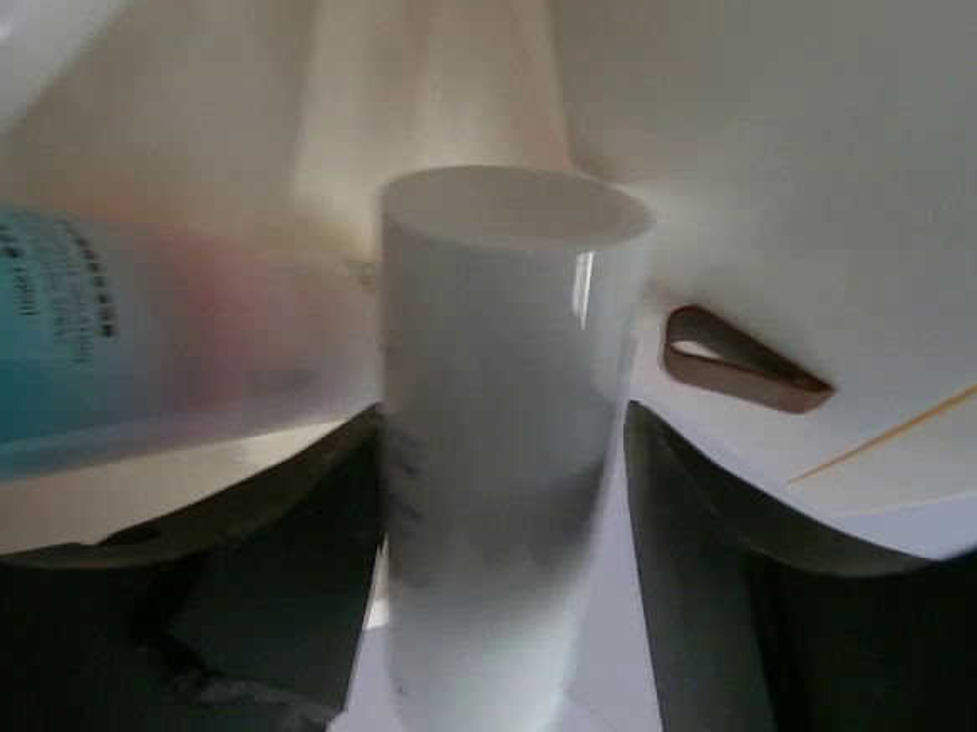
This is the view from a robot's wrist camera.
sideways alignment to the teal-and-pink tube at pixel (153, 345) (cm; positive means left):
5.9
